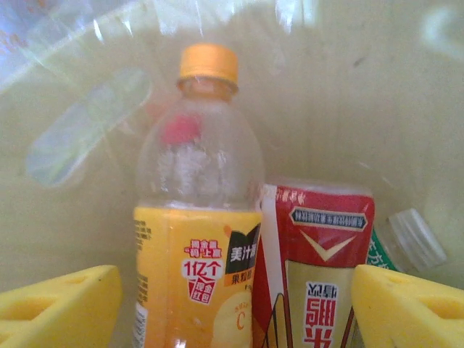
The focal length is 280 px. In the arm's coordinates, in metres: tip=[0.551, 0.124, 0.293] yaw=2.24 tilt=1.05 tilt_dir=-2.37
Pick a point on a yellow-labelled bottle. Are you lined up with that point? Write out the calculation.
Yellow-labelled bottle: at (197, 246)
Spot straight below the gripper: (251, 299)
Gap right in the picture ≈ -0.017 m
Gap up in the picture ≈ 0.015 m
Picture right, in the arm's axes = (cos(yaw), sin(yaw)) = (cos(2.24), sin(2.24)) = (-0.620, 0.784)
Picture up, in the arm's axes = (-sin(yaw), cos(yaw)) = (-0.784, -0.620)
Move = gap right × picture right + gap up × picture up = -0.017 × (-0.620, 0.784) + 0.015 × (-0.784, -0.620) = (-0.001, -0.023) m
Target = tip + move = (0.551, 0.124) + (-0.001, -0.023) = (0.550, 0.101) m
Distance to move = √((-0.001)² + (-0.023)²) = 0.023 m
Lined up (within 0.02 m)? 0.023 ≥ 0.02, so no
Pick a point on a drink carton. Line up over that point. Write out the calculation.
Drink carton: at (322, 275)
Spot straight below the gripper: (251, 299)
Gap right in the picture ≈ 0.033 m
Gap up in the picture ≈ 0.011 m
Picture right, in the arm's axes = (cos(yaw), sin(yaw)) = (cos(2.24), sin(2.24)) = (-0.620, 0.784)
Picture up, in the arm's axes = (-sin(yaw), cos(yaw)) = (-0.784, -0.620)
Move = gap right × picture right + gap up × picture up = 0.033 × (-0.620, 0.784) + 0.011 × (-0.784, -0.620) = (-0.029, 0.019) m
Target = tip + move = (0.551, 0.124) + (-0.029, 0.019) = (0.522, 0.143) m
Distance to move = √((-0.029)² + 0.019²) = 0.035 m
Lined up before moving (within 0.02 m)? 0.035 ≥ 0.02, so no
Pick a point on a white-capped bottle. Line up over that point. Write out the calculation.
White-capped bottle: at (413, 239)
Spot straight below the gripper: (251, 299)
Gap right in the picture ≈ 0.105 m
Gap up in the picture ≈ 0.046 m
Picture right, in the arm's axes = (cos(yaw), sin(yaw)) = (cos(2.24), sin(2.24)) = (-0.620, 0.784)
Picture up, in the arm's axes = (-sin(yaw), cos(yaw)) = (-0.784, -0.620)
Move = gap right × picture right + gap up × picture up = 0.105 × (-0.620, 0.784) + 0.046 × (-0.784, -0.620) = (-0.101, 0.054) m
Target = tip + move = (0.551, 0.124) + (-0.101, 0.054) = (0.450, 0.178) m
Distance to move = √((-0.101)² + 0.054²) = 0.115 m
Lined up before moving (within 0.02 m)? 0.115 ≥ 0.02, so no
